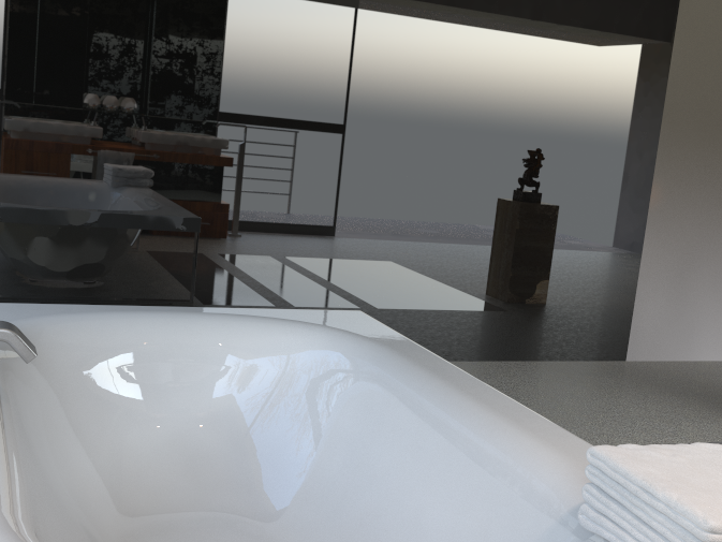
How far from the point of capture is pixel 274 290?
4309 millimetres

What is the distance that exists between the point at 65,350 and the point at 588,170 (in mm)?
3075

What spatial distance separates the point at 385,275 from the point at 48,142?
5.34 feet

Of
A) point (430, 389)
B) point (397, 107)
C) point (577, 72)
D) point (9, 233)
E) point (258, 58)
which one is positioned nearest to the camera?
point (430, 389)

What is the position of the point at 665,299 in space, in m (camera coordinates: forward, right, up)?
(5.19, 1.66, -0.16)

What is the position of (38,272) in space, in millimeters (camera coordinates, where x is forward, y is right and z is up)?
(3902, -1325, -4)

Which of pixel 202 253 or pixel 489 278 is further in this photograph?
pixel 489 278

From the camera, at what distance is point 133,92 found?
391 centimetres

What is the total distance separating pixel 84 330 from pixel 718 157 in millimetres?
3759

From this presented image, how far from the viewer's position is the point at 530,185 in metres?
4.73

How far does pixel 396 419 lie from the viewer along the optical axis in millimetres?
2422

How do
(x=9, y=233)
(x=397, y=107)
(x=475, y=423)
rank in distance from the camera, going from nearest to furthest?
(x=475, y=423), (x=9, y=233), (x=397, y=107)

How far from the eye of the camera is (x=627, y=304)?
5.09 metres

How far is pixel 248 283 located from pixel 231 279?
3.2 inches

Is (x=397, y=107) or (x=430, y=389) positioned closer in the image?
(x=430, y=389)

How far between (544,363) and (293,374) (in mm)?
2400

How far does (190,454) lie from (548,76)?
2808 mm

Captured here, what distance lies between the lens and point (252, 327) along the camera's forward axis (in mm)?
2865

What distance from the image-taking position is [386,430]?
244cm

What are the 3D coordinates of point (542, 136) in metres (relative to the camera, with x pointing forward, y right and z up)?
(4.70, 0.90, 0.66)

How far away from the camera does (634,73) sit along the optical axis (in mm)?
4841

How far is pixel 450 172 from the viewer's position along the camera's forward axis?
4.54 m

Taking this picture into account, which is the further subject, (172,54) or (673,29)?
(673,29)
